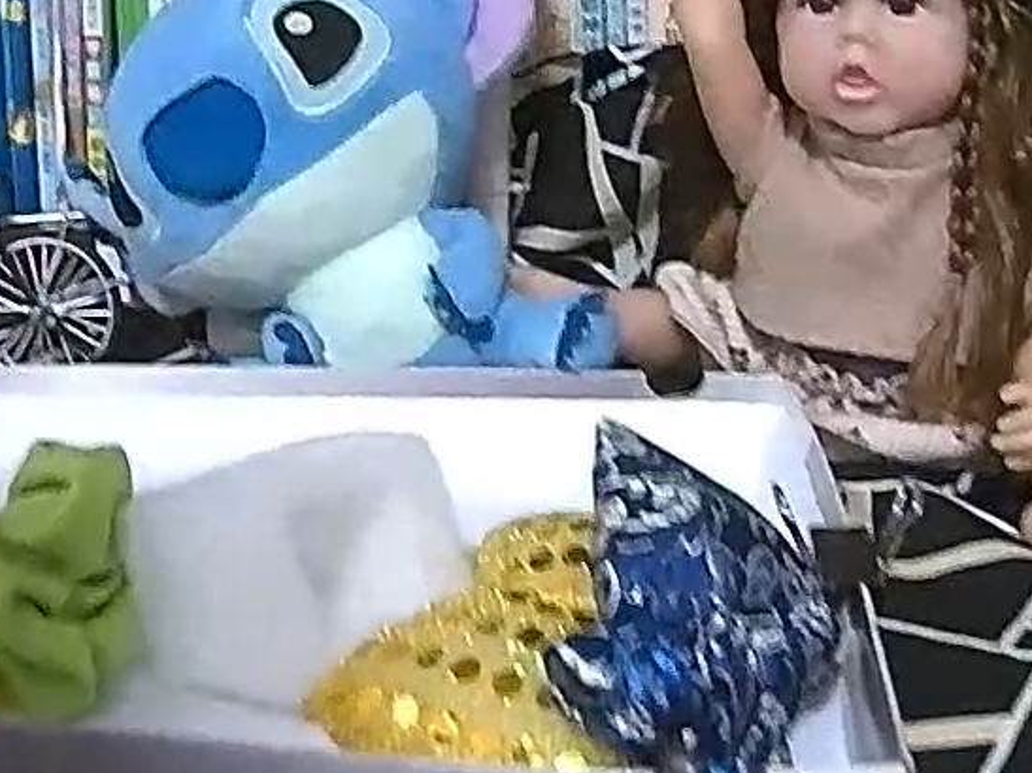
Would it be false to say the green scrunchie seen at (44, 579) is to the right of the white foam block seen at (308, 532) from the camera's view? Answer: yes
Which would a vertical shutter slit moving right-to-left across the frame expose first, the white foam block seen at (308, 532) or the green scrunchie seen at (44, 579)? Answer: the white foam block
